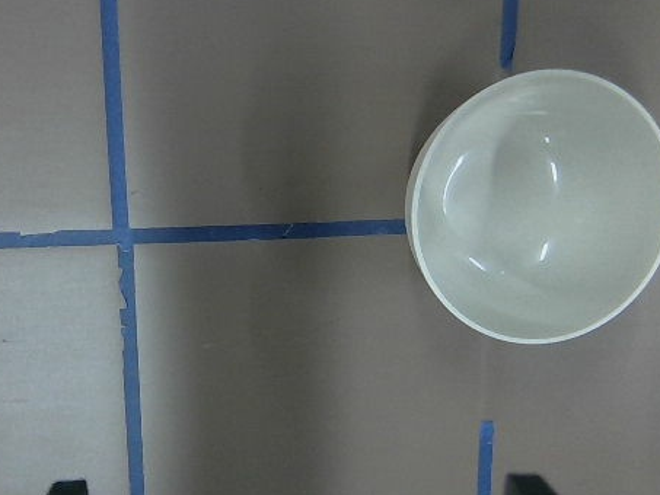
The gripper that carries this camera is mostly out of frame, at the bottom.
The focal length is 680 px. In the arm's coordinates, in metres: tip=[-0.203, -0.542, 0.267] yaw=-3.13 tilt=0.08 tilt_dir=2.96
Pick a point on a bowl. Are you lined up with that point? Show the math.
Bowl: pixel (542, 198)
Spot straight below the gripper: (227, 283)
Gap right in the picture ≈ 0.204 m
Gap up in the picture ≈ 0.050 m
Picture right, in the arm's axes = (cos(yaw), sin(yaw)) = (cos(-3.13), sin(-3.13)) = (-1.000, -0.012)
Picture up, in the arm's axes = (-sin(yaw), cos(yaw)) = (0.012, -1.000)
Move = gap right × picture right + gap up × picture up = 0.204 × (-1.000, -0.012) + 0.050 × (0.012, -1.000) = (-0.203, -0.052) m
New position = tip + move = (-0.203, -0.542) + (-0.203, -0.052) = (-0.406, -0.594) m
Length of the move = √((-0.203)² + (-0.052)²) = 0.210 m
Lined up (within 0.02 m)? 0.210 ≥ 0.02, so no
